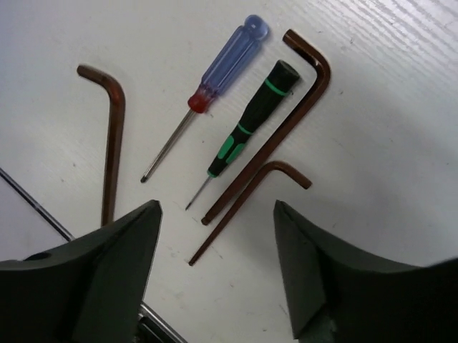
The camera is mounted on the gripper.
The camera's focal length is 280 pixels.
Left or right: which way must the jaws travel to line up with the blue-handled screwdriver at [242, 46]? -> right
Say how far the tool tip is from the stubby green screwdriver at [277, 85]. I need it in cm. -> about 8.1 centimetres
What is the forward (approach-axis) distance from the jaw tips to the blue-handled screwdriver at [242, 46], in cm? -> about 8.9 centimetres
